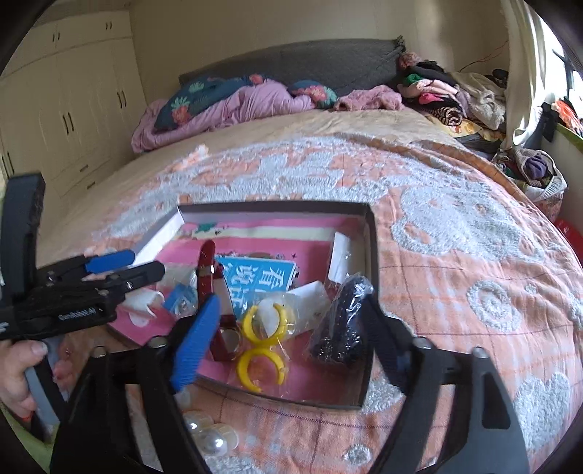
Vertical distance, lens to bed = 0.17 m
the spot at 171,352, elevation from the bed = 0.11 m
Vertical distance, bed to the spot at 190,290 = 0.04 m
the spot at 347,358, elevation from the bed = 0.02 m
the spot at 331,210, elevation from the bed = 0.02 m
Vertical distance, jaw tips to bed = 0.07 m
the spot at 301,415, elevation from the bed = 0.00 m
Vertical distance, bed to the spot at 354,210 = 0.02 m
